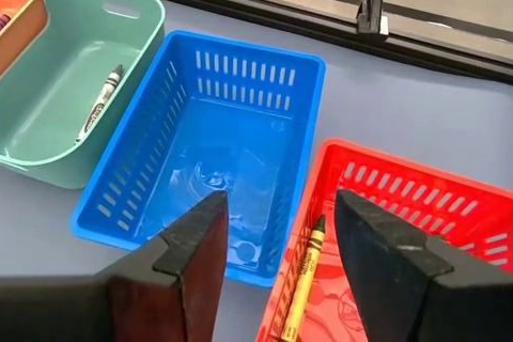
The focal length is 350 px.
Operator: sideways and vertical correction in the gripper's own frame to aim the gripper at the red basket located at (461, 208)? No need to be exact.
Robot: The alignment correction needed for the red basket located at (461, 208) in the gripper's frame is 11 cm to the right and 5 cm down.
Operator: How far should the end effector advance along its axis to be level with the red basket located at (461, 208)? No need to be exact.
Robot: Something like 8 cm.
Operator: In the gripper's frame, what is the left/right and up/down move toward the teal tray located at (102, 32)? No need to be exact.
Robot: Aligning the claw with the teal tray located at (102, 32) in the gripper's frame takes 14 cm to the left and 4 cm up.
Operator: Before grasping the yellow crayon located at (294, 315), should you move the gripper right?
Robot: Yes.
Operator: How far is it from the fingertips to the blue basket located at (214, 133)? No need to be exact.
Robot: Roughly 17 cm.
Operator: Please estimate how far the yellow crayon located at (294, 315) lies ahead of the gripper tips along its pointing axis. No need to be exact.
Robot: About 6 cm along the axis.
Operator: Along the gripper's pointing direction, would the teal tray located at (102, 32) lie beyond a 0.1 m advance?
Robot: Yes.
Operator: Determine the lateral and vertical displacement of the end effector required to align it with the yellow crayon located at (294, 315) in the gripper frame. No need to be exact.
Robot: It's 1 cm to the right and 10 cm down in the gripper's frame.
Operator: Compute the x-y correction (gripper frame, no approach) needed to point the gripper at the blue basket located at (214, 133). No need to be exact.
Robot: Aligning the claw with the blue basket located at (214, 133) in the tool frame takes 4 cm to the left and 3 cm down.
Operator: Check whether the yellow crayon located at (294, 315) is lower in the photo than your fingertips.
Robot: Yes.
